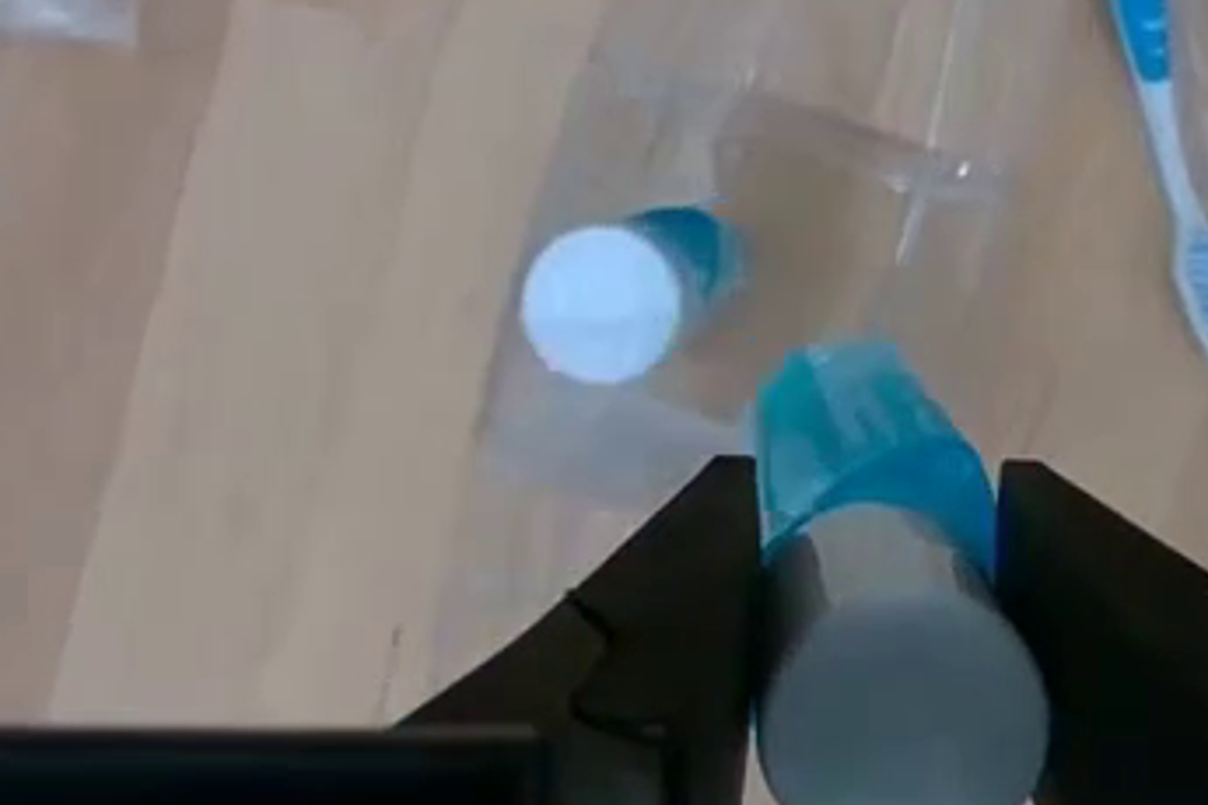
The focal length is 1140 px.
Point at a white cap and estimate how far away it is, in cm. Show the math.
Position in the image: (604, 295)
Endpoints: (523, 304), (684, 304)
Apparent size = 684 - 523 = 161 px
True size ~ 2.3 cm
Distance = focal length * true size / apparent size = 1140 * 2.3 / 161 = 16.3 cm
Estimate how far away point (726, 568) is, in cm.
8.0
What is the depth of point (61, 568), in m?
0.260
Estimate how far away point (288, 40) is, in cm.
24.8
